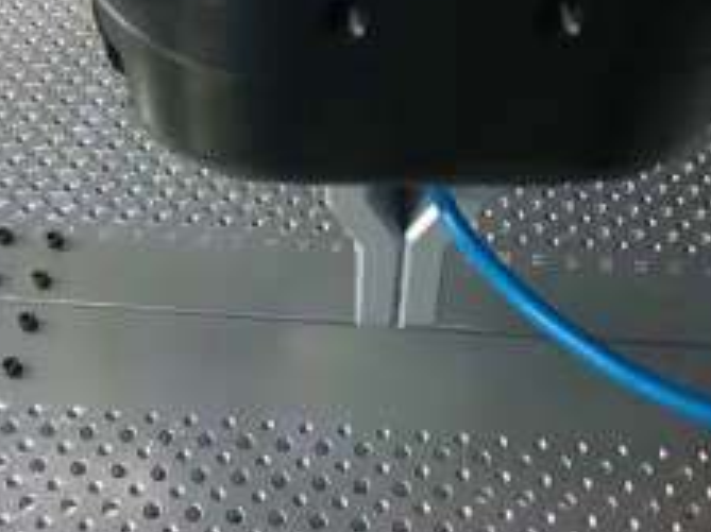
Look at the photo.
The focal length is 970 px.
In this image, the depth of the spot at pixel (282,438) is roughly 19 inches.
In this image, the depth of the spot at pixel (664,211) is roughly 24 inches.
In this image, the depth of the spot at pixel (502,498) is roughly 19 inches.
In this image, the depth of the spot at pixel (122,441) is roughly 19 inches.
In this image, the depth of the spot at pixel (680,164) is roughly 25 inches.
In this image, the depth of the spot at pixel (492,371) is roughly 21 inches.
